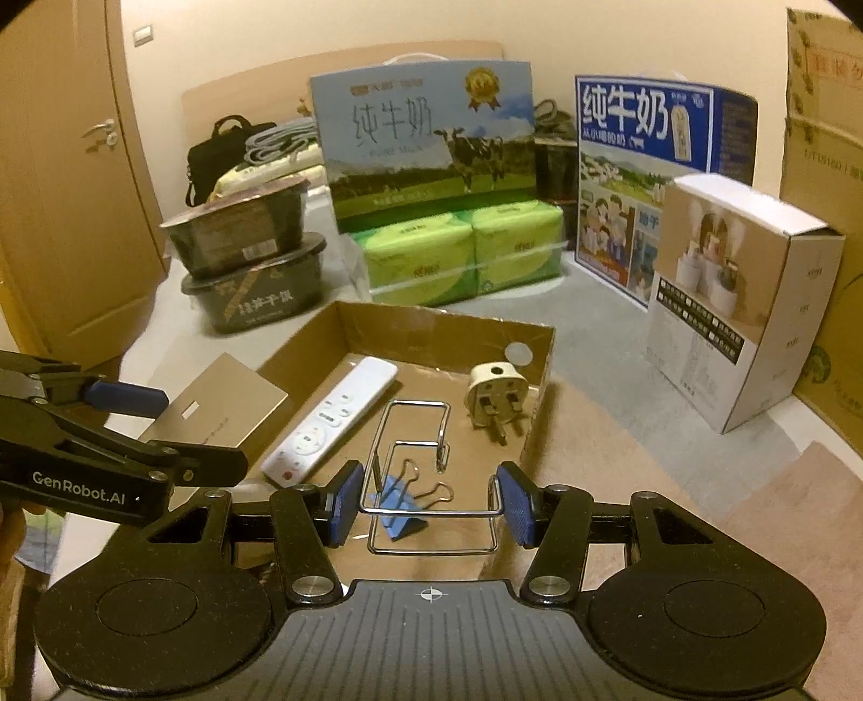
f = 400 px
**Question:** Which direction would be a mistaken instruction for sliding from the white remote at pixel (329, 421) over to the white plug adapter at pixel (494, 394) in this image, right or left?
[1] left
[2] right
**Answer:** 1

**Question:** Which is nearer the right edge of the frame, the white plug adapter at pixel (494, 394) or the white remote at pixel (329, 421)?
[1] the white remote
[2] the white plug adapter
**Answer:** 2

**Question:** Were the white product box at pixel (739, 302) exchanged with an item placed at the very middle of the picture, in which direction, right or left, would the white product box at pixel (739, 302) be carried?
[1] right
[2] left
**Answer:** 2

